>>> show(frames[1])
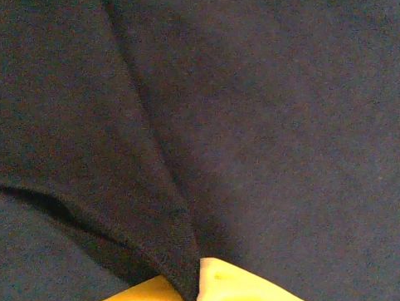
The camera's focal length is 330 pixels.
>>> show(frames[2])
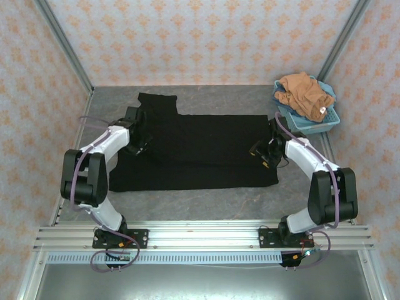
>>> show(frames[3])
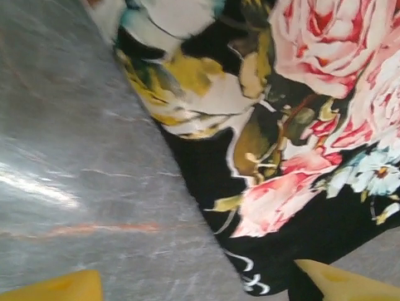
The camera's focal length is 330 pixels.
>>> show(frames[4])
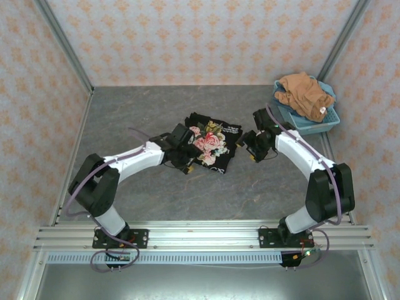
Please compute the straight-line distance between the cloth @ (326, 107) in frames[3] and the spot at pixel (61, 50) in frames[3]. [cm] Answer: 9.7
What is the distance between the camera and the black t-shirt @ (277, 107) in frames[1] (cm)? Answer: 14.4
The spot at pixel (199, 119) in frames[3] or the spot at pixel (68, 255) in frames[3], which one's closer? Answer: spot at pixel (199, 119) in frames[3]
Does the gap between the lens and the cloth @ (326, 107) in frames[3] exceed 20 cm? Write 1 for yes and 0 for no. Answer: 0
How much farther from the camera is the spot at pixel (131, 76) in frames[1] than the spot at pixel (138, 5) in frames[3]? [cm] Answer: 3.8
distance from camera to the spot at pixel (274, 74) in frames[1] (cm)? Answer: 14.0
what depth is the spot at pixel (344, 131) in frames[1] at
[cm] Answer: 15.7
